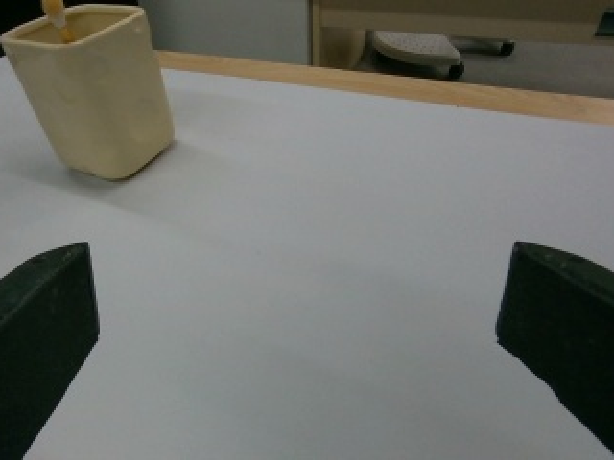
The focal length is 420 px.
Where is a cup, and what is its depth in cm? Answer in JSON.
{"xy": [91, 79], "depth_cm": 27.2}
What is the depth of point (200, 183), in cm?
32.0
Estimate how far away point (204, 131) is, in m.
0.379
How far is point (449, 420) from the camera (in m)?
0.176
